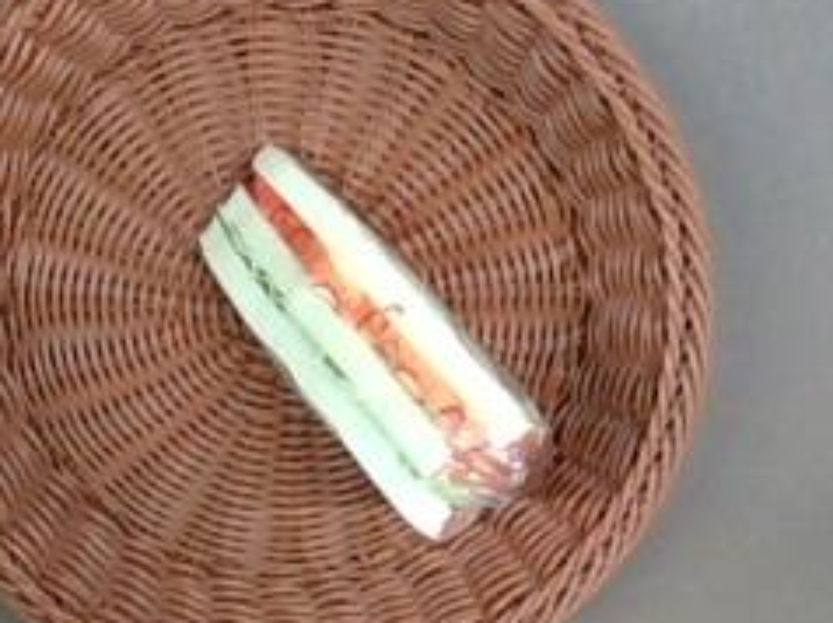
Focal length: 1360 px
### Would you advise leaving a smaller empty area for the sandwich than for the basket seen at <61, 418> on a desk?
Yes.

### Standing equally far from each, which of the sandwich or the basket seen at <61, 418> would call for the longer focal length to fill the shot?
The sandwich.

